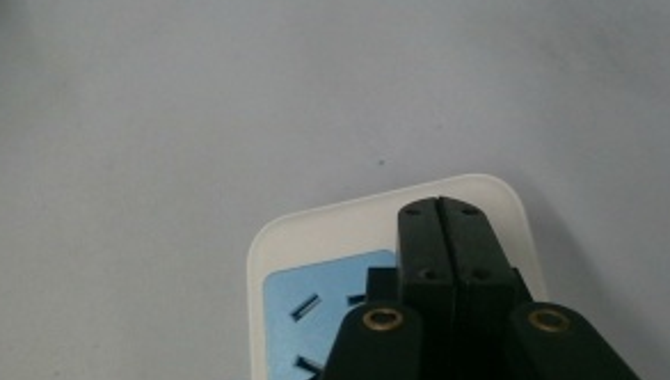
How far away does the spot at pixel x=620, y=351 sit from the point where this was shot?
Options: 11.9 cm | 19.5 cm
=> 11.9 cm
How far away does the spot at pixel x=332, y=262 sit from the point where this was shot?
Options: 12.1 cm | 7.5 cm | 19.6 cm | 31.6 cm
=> 12.1 cm
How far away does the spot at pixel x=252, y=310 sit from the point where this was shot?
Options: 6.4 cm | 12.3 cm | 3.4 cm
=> 12.3 cm
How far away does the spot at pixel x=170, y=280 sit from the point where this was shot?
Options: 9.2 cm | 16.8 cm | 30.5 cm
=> 16.8 cm
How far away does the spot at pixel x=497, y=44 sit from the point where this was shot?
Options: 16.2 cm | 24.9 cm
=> 16.2 cm
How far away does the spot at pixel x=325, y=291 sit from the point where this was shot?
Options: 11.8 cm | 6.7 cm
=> 11.8 cm
